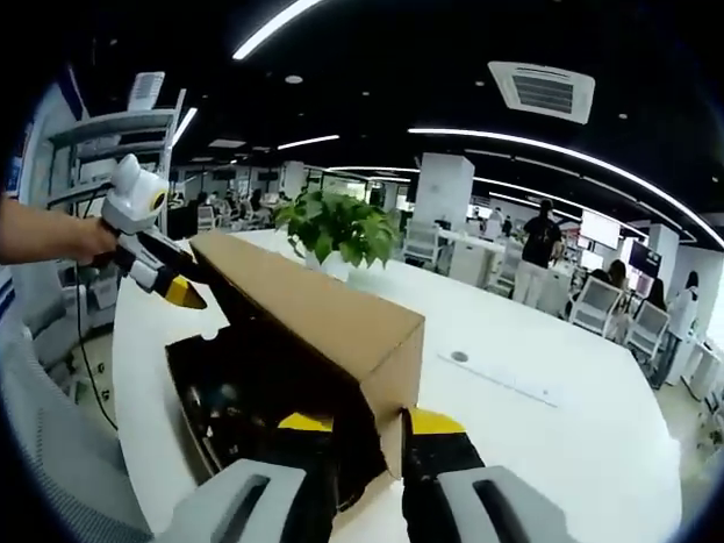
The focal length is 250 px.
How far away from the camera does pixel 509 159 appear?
4.358 metres

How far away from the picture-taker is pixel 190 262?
0.266 meters

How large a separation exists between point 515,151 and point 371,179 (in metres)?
3.544

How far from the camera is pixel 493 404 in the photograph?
331 millimetres

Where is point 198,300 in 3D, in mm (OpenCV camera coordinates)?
(-160, 25, 200)

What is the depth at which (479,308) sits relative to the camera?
753 millimetres

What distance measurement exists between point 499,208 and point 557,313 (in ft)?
14.126

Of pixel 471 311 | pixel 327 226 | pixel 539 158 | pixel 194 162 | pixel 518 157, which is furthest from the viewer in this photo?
pixel 194 162

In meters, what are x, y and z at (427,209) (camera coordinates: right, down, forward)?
(1.518, -1.469, 5.541)

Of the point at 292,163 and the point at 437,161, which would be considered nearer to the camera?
the point at 437,161

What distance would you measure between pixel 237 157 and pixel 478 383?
710.1 centimetres

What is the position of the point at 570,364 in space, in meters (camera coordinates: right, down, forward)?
(0.554, 0.234, 0.444)

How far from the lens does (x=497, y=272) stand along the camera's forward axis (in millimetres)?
2865

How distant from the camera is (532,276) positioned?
2.249 metres

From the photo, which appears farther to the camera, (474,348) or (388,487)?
(474,348)

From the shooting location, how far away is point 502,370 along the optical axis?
1.409 feet

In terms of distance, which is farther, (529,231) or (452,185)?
(452,185)

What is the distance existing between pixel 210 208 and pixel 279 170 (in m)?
2.649

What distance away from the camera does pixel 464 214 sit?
539.9 cm

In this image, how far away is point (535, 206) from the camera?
5162mm

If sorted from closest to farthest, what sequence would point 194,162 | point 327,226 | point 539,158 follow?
point 327,226, point 539,158, point 194,162

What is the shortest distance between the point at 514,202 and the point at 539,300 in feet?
14.058

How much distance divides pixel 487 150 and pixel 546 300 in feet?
12.354
